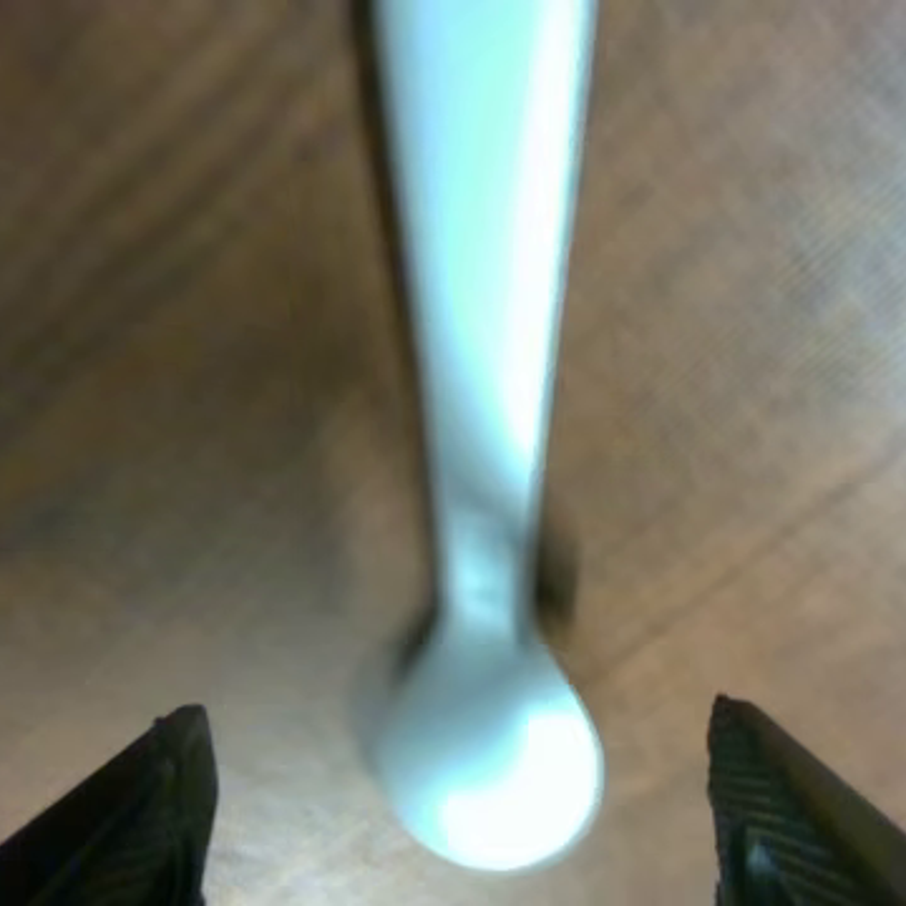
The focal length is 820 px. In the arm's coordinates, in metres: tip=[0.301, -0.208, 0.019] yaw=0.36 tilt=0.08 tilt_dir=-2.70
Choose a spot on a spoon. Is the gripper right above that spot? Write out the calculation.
Spoon: pixel (489, 758)
Going straight down, the gripper lands at: (455, 615)
Gap right in the picture: about 0.005 m
Gap up in the picture: about -0.023 m
Picture right, in the arm's axes = (cos(yaw), sin(yaw)) = (cos(0.36), sin(0.36)) = (0.936, 0.352)
Picture up, in the arm's axes = (-sin(yaw), cos(yaw)) = (-0.352, 0.936)
Move = gap right * picture right + gap up * picture up = 0.005 * (0.936, 0.352) + (-0.023) * (-0.352, 0.936) = (0.013, -0.020) m
New position = tip + move = (0.301, -0.208) + (0.013, -0.020) = (0.314, -0.228) m
Distance to move = sqrt(0.013^2 + (-0.020)^2) = 0.024 m
Lined up (within 0.02 m)? 0.024 >= 0.02, so no
